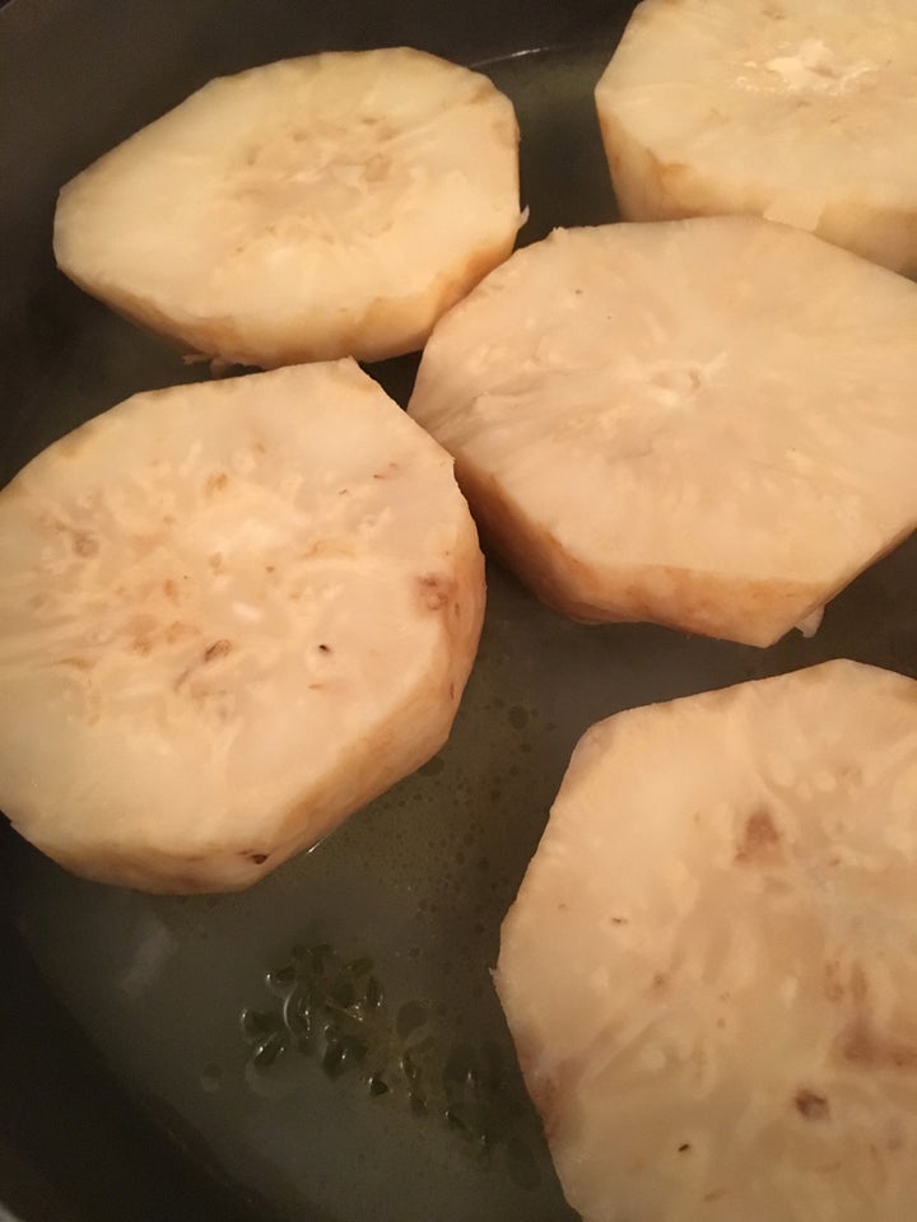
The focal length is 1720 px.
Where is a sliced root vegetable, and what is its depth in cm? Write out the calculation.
Position in the image: (303, 209)
Edge pixels: (59, 262), (513, 163)
Size in pixels = √((513 - 59)² + (262 - 163)²) = 465 px
Actual size ≈ 9.2 cm
Distance = focal length · actual size / size in pixels = 1720 · 9.2 / 465 = 34.0 cm
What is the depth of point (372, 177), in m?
0.343
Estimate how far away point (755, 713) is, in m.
0.285
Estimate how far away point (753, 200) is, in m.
0.333
